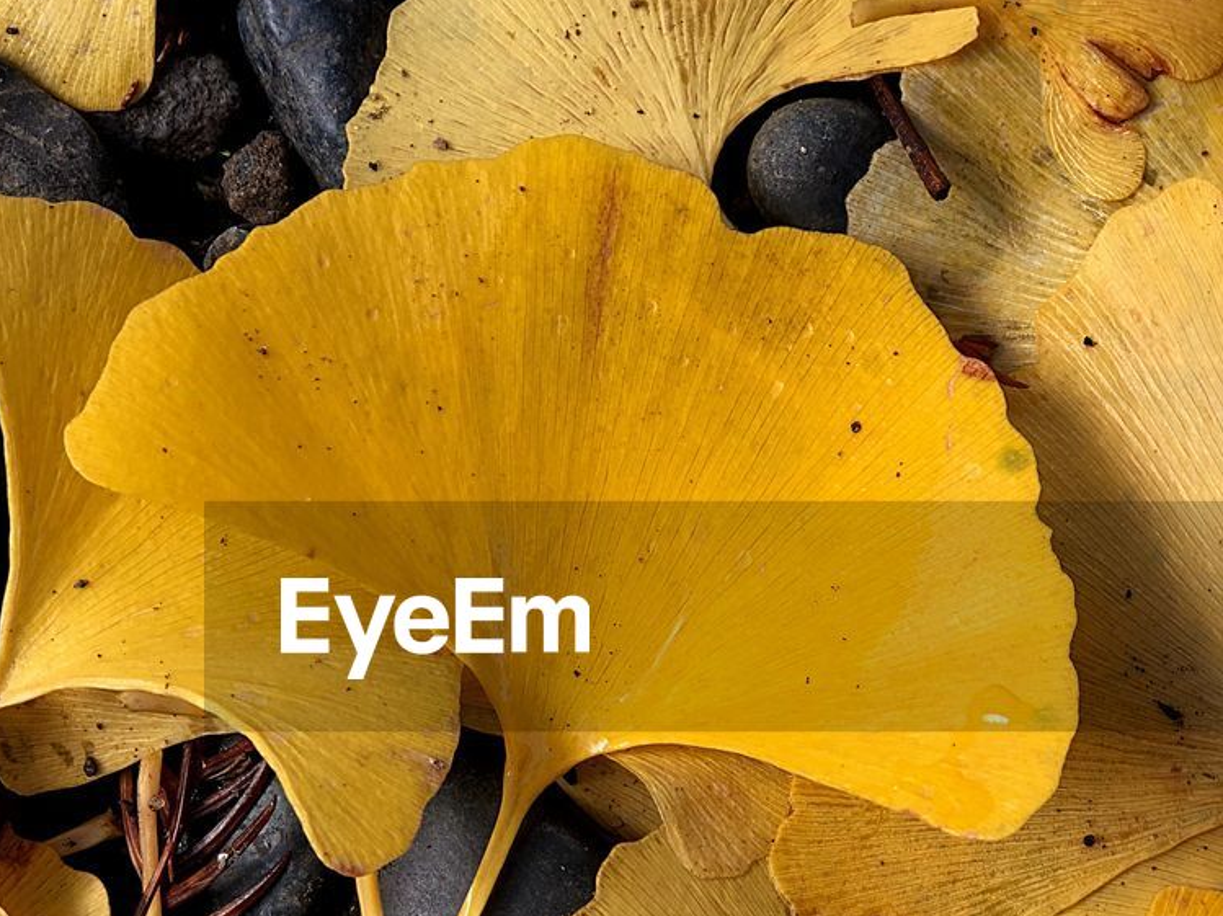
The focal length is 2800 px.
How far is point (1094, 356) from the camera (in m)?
0.194
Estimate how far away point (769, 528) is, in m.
0.190
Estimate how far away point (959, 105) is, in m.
0.205
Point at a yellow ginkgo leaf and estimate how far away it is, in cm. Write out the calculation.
Location: (631, 474)
Endpoints: (170, 289), (1065, 658)
Apparent span = √((1065 − 170)² + (658 − 289)²) = 968 px
Actual span ≈ 6.5 cm
Distance from the camera = focal length × actual span / apparent span = 2800 × 6.5 / 968 = 18.8 cm
